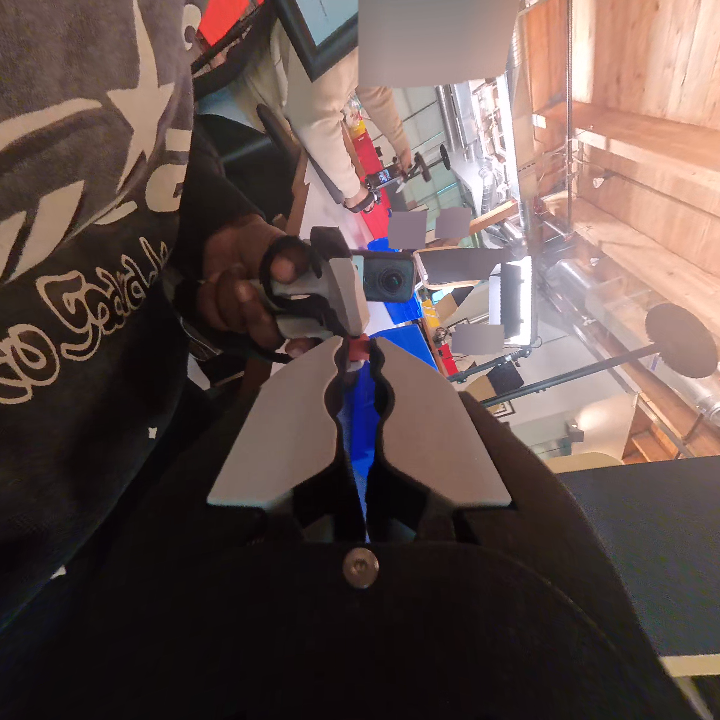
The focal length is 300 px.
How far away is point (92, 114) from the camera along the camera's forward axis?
0.291 ft

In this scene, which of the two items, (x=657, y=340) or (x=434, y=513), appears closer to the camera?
(x=434, y=513)

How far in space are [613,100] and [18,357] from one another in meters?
5.184

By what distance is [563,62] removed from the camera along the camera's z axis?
12.237 feet

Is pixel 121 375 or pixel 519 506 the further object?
pixel 121 375

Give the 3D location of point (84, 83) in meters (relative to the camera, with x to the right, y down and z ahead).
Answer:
(-0.075, -0.075, 0.082)

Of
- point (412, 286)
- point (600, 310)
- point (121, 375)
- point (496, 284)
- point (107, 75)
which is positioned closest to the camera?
point (107, 75)

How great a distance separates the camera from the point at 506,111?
3.909 m

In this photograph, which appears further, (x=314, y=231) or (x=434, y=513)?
(x=314, y=231)

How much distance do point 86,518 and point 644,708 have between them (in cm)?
16.1

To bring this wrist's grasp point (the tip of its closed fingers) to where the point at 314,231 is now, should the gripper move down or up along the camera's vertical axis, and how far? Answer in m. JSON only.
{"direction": "up", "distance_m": 0.077}

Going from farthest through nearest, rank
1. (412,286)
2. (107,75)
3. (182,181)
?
1. (412,286)
2. (182,181)
3. (107,75)

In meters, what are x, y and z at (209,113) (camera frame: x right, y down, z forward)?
(-0.416, -0.682, 0.835)

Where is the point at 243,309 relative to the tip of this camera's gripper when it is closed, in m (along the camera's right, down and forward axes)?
(-0.076, -0.025, 0.052)

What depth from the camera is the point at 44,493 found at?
10.6 centimetres

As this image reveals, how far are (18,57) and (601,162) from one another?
5545mm

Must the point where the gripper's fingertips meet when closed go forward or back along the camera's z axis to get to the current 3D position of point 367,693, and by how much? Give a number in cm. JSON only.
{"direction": "back", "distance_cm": 10.6}

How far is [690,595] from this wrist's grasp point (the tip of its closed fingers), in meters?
0.741

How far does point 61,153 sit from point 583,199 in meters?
6.048

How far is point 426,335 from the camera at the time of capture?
9.145 ft

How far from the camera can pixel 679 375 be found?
2.858m

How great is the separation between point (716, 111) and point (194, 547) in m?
4.279

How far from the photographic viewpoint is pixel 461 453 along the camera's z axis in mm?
75

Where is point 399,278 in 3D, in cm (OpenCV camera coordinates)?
(3.5, -7.3, 27.0)

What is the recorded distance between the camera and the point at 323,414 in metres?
0.085

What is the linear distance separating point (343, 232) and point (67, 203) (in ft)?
2.526

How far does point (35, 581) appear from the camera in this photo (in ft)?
0.322
